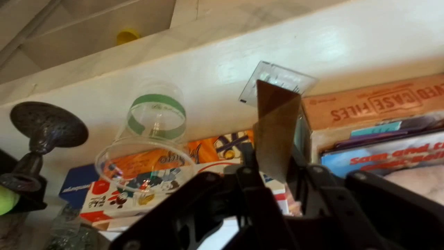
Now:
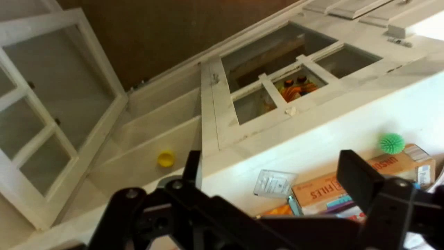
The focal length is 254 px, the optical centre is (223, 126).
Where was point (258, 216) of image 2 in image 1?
[239, 135]
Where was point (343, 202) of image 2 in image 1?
[377, 132]
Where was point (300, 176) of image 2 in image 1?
[320, 83]
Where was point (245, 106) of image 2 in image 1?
out of view
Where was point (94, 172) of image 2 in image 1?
[30, 42]
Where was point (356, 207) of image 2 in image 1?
[396, 143]
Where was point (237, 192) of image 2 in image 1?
[214, 94]
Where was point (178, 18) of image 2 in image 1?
out of view
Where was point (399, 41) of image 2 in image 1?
out of view
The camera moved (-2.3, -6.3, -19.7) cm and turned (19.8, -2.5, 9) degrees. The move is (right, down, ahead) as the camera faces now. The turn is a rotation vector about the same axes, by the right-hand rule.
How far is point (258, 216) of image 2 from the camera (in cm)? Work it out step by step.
Match in image 1: (239, 135)
Lens distortion: small
Without the rotation = (239, 135) rotated by (-19.8, 2.5, -9) degrees = (260, 224)
Disparity in y = 224 − 216 = 8 px, too small to triangulate
Depth by eye ≈ 54.1 cm
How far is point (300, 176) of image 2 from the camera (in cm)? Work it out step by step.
Match in image 1: (320, 83)
Lens distortion: small
Without the rotation = (320, 83) rotated by (-19.8, 2.5, -9) degrees = (331, 156)
Disparity in x = 331 − 300 = 31 px
Pixels from centre = 331 − 223 = 108 px
Depth = (focal length × move right − pixels from centre × move ahead) / disparity = (254 × (-2.3) − 108 × (-19.7)) / 31 = (-584.2 − (-2127.6)) / 31 = 1543.4 / 31 = 49.8 cm
